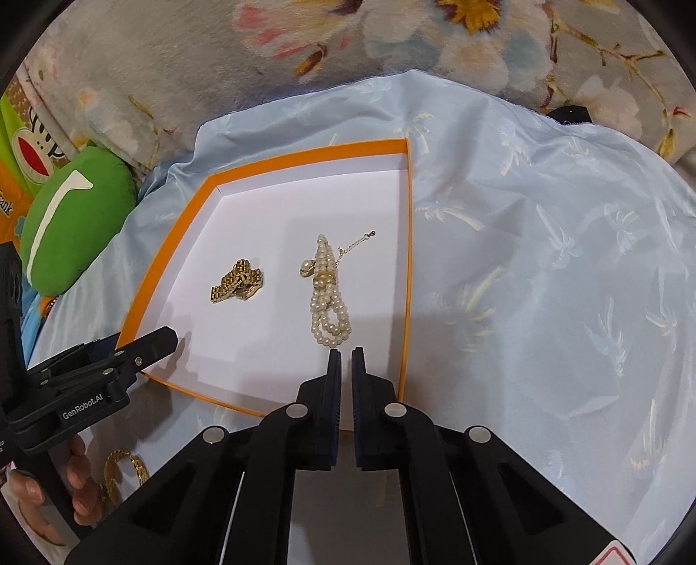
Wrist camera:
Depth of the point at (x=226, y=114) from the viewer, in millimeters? 300 mm
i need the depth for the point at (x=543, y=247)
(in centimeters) 14.0 cm
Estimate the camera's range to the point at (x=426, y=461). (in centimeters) 5.7 cm
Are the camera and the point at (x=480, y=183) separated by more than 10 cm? yes
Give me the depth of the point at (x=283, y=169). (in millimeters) 232 mm
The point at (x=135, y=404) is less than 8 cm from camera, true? no
